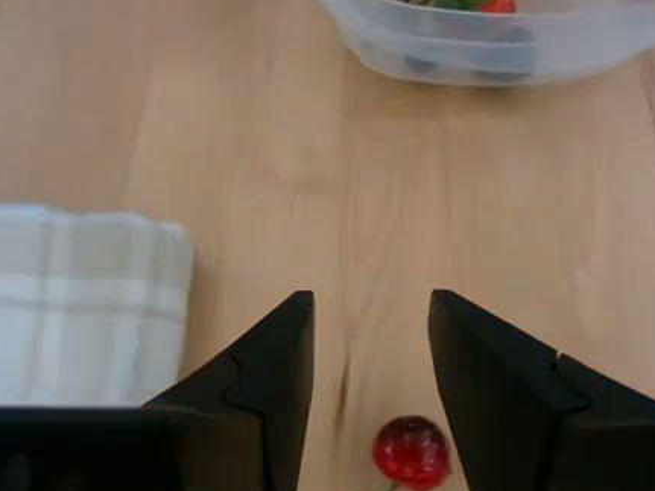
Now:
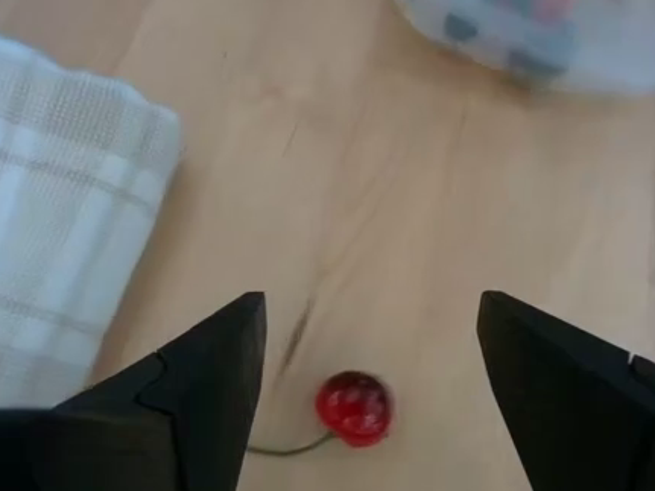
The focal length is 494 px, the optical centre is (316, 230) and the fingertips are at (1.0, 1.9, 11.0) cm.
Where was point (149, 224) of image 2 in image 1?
[180, 329]
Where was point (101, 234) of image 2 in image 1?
[139, 353]
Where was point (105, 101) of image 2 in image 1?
[116, 233]
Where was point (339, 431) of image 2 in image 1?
[402, 480]
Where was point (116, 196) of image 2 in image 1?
[144, 315]
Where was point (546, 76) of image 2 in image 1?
[516, 81]
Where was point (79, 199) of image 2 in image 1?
[113, 327]
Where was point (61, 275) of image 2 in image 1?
[116, 394]
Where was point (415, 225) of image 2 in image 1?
[428, 255]
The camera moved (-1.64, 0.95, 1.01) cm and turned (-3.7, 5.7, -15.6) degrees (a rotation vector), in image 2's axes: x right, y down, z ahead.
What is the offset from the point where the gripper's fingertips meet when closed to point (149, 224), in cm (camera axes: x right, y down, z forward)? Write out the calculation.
Match in image 1: (180, 329)
Lens distortion: small
With the camera's turn undone = (180, 329) rotated by (3.7, -5.7, 15.6) degrees = (109, 252)
Disparity in x = 109 - 149 = -40 px
Pixels from centre = 109 - 316 = -207 px
Depth = (focal length * move right - pixels from centre * move ahead) / disparity = (494 * (-1.64) - (-207) * 1.01) / (-40) = (-810.16 - (-209.07)) / (-40) = -601.09 / (-40) = 15.0 cm
Right of the camera = (x - centre x) * depth / focal length = (149 - 316) * 15.0 / 494 = -5.1 cm
Down from the camera = (y - centre y) * depth / focal length = (224 - 230) * 15.0 / 494 = -0.2 cm
From the fingertips = (right, down, depth) - fingertips = (-5.1, -0.2, 15.0) - (1.0, 1.9, 11.0) = (-6.1, -2.1, 4.0) cm
Would the fingertips close on that exact spot? no
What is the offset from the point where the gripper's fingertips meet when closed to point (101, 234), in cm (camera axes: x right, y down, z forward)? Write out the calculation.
Match in image 1: (139, 353)
Lens distortion: small
With the camera's turn undone = (139, 353) rotated by (3.7, -5.7, 15.6) degrees = (61, 264)
Disparity in x = 61 - 101 = -40 px
Pixels from centre = 61 - 316 = -255 px
Depth = (focal length * move right - pixels from centre * move ahead) / disparity = (494 * (-1.64) - (-255) * 1.01) / (-40) = (-810.16 - (-257.55)) / (-40) = -552.61 / (-40) = 13.8 cm
Right of the camera = (x - centre x) * depth / focal length = (101 - 316) * 13.8 / 494 = -6.0 cm
Down from the camera = (y - centre y) * depth / focal length = (234 - 230) * 13.8 / 494 = 0.1 cm
From the fingertips = (right, down, depth) - fingertips = (-6.0, 0.1, 13.8) - (1.0, 1.9, 11.0) = (-7.0, -1.8, 2.8) cm
Would the fingertips close on that exact spot? no
